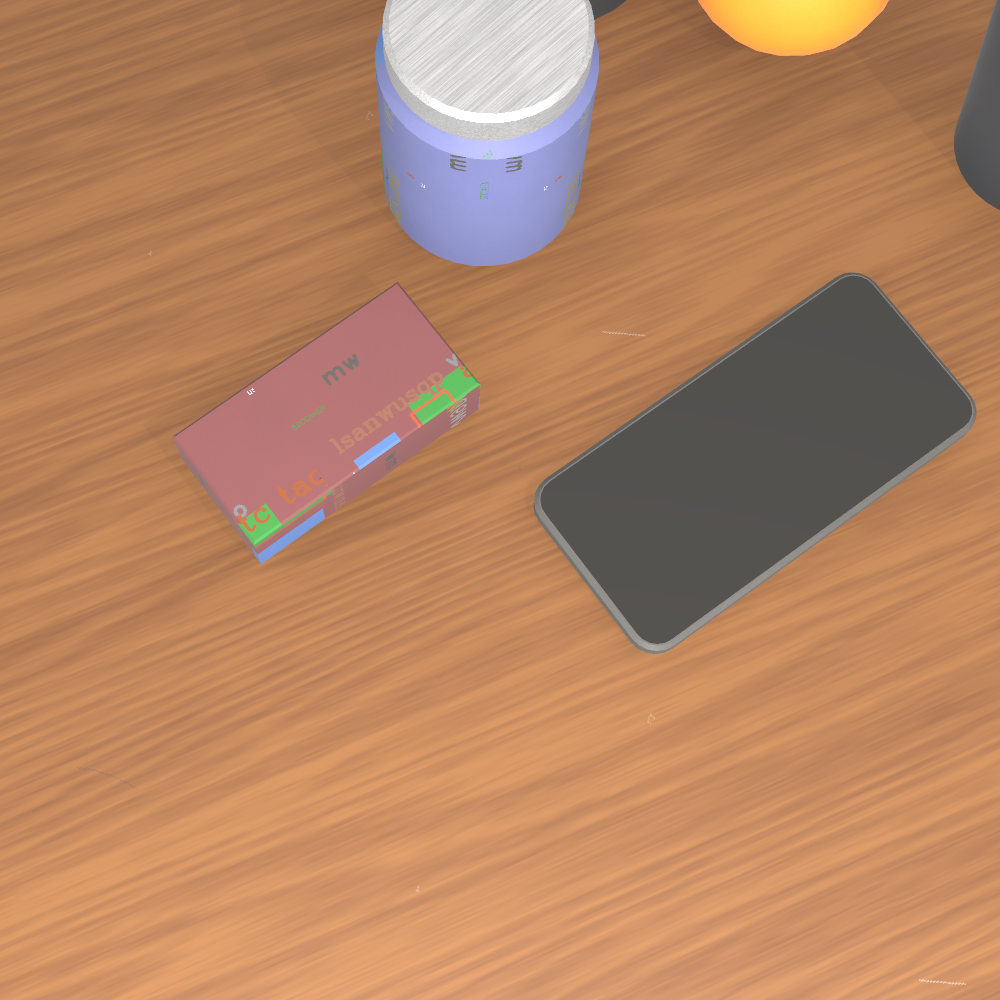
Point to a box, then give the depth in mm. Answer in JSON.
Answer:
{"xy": [328, 421], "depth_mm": 604}

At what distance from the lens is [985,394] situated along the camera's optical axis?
642 millimetres

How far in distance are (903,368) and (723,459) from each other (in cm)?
7.2

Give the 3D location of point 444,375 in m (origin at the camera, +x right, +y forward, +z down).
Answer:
(-0.018, 0.610, -0.041)

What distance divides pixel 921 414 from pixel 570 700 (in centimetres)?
15.7

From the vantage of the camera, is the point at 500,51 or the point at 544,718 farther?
the point at 544,718

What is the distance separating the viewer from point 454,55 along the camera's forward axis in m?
0.56

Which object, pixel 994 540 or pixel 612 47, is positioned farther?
pixel 612 47

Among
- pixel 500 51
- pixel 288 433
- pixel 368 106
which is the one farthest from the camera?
pixel 368 106

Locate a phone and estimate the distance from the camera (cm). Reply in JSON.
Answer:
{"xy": [753, 461], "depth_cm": 62.3}

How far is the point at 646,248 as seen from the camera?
0.65m

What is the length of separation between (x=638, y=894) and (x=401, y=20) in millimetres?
284

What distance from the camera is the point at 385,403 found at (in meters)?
0.61

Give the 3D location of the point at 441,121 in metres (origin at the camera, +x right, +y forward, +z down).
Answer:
(-0.018, 0.556, -0.115)

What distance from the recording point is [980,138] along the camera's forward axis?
63.5 centimetres

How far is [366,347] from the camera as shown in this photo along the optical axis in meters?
0.61

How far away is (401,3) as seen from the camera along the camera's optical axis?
55.9cm

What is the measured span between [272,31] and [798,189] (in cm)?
20.1

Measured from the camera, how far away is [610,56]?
67.6 cm
